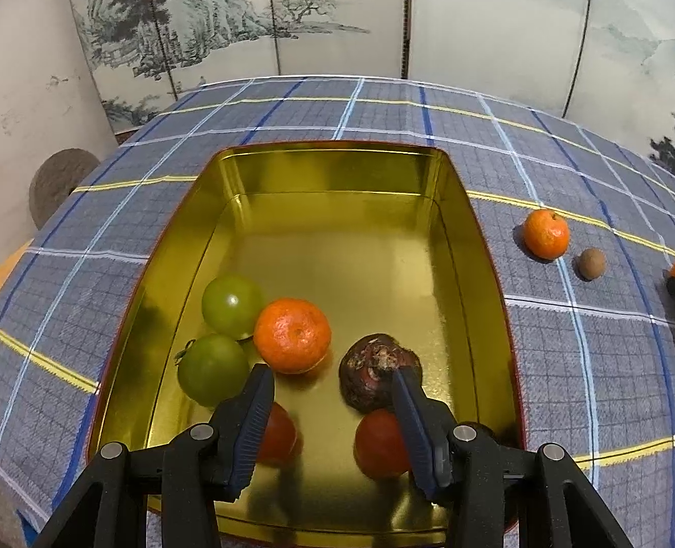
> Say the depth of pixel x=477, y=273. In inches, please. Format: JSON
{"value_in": 6.2}
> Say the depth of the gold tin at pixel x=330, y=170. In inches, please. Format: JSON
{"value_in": 9.3}
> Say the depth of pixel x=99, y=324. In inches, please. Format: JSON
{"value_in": 7.0}
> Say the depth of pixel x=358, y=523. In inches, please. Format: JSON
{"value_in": 4.3}
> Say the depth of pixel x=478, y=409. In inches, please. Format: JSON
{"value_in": 5.5}
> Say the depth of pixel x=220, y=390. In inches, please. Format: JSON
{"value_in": 5.1}
